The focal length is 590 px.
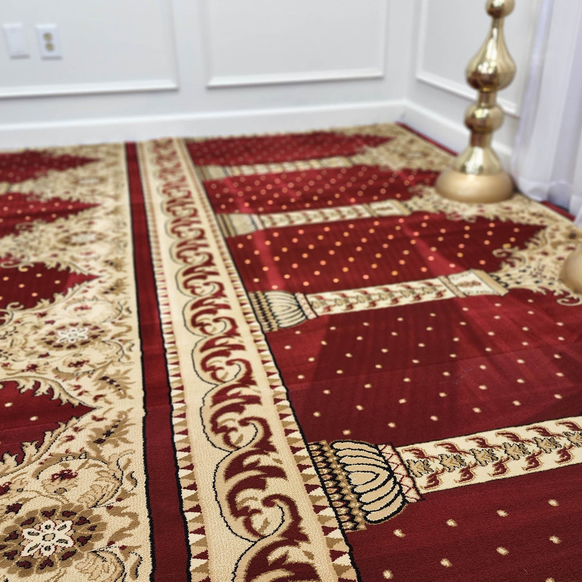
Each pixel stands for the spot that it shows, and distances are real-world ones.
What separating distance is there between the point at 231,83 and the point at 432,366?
6.86 feet

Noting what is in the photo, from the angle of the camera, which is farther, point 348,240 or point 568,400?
point 348,240

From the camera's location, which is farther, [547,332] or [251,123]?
[251,123]

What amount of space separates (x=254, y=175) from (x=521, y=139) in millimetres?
1003

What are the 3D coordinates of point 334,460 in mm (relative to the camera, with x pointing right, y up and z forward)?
(72, -278, 961)

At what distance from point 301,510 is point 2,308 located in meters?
0.95

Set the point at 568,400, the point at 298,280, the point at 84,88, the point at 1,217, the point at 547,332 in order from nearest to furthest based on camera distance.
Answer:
1. the point at 568,400
2. the point at 547,332
3. the point at 298,280
4. the point at 1,217
5. the point at 84,88

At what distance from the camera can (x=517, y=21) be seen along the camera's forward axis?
212 cm

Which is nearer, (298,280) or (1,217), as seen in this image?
(298,280)

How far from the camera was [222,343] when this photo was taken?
1283mm

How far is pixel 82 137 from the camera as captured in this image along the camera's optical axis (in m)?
2.81

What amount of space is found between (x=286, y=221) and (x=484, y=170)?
0.71m

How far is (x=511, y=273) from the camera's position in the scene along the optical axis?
157 cm

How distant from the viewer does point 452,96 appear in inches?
103

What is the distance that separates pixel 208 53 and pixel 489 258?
179cm

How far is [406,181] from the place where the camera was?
89.1 inches

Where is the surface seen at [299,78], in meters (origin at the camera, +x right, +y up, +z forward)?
(0.04, 1.04, 2.92)

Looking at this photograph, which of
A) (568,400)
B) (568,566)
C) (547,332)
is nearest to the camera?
(568,566)

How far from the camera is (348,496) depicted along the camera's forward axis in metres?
0.90

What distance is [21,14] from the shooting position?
2.57 metres

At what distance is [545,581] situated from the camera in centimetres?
76

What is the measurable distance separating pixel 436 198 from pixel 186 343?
119 cm

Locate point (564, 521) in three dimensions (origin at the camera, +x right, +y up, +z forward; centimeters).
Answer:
(40, -33, 85)
